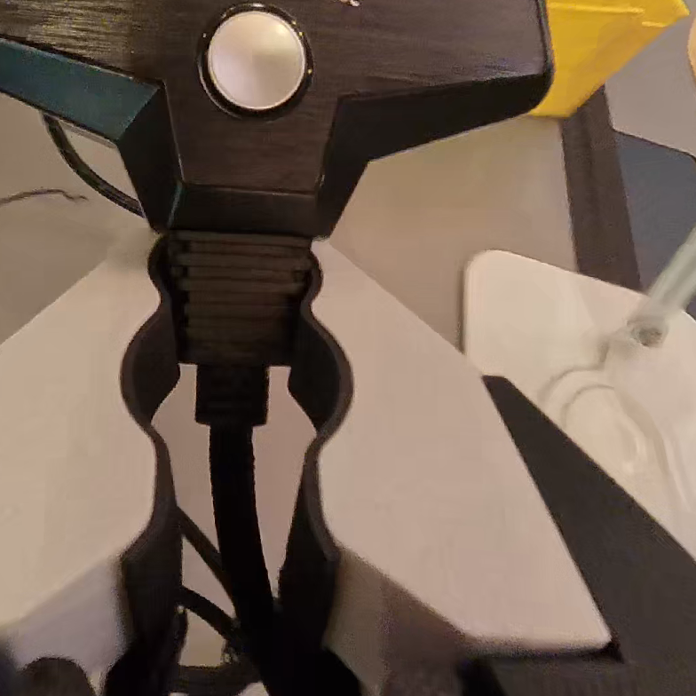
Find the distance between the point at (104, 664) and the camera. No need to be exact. 3 in
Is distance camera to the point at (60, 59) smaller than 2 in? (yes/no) No
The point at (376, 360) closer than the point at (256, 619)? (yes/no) Yes
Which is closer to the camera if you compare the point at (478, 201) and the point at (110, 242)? The point at (110, 242)
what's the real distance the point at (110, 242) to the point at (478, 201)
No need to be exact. 10 in
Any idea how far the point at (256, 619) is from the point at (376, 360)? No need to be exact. 2 in
